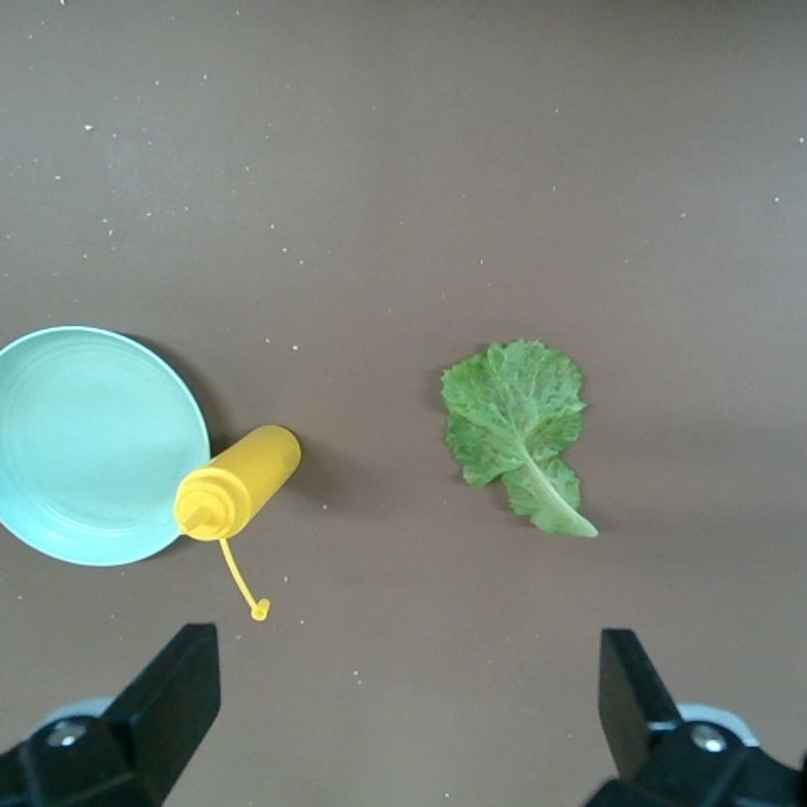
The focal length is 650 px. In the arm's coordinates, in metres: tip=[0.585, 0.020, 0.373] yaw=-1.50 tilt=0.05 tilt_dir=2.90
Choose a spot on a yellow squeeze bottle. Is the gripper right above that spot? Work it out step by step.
Yellow squeeze bottle: pixel (221, 496)
Spot straight below the gripper: (447, 408)
Gap right in the image ≈ -0.134 m
Gap up in the image ≈ -0.031 m
Image right, in the arm's axes = (cos(yaw), sin(yaw)) = (cos(-1.50), sin(-1.50)) = (0.071, -0.997)
Image up, in the arm's axes = (-sin(yaw), cos(yaw)) = (0.997, 0.071)
Move = gap right × image right + gap up × image up = -0.134 × (0.071, -0.997) + (-0.031) × (0.997, 0.071) = (-0.040, 0.131) m
Goal = tip + move = (0.585, 0.020) + (-0.040, 0.131) = (0.545, 0.151) m
Length of the move = √((-0.040)² + 0.131²) = 0.137 m
Lined up (within 0.02 m)? 0.137 ≥ 0.02, so no
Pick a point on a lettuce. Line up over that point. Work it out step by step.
Lettuce: pixel (515, 404)
Spot straight below the gripper: (447, 408)
Gap right in the image ≈ 0.053 m
Gap up in the image ≈ 0.002 m
Image right, in the arm's axes = (cos(yaw), sin(yaw)) = (cos(-1.50), sin(-1.50)) = (0.071, -0.997)
Image up, in the arm's axes = (-sin(yaw), cos(yaw)) = (0.997, 0.071)
Move = gap right × image right + gap up × image up = 0.053 × (0.071, -0.997) + 0.002 × (0.997, 0.071) = (0.006, -0.053) m
Goal = tip + move = (0.585, 0.020) + (0.006, -0.053) = (0.591, -0.033) m
Length of the move = √(0.006² + (-0.053)²) = 0.053 m
Lined up already (within 0.02 m)? 0.053 ≥ 0.02, so no
